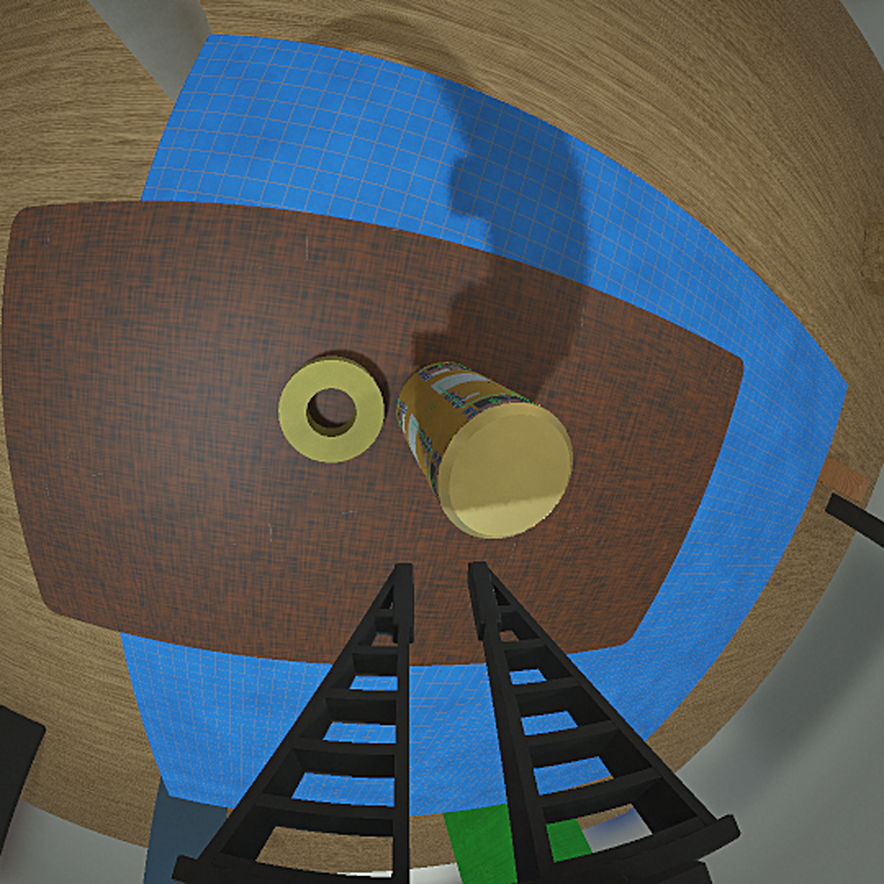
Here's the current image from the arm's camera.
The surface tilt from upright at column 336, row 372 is 90°.
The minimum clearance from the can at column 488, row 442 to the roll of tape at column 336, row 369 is 0.4 inches.
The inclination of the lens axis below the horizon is 65°.
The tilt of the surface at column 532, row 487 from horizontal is 0°.
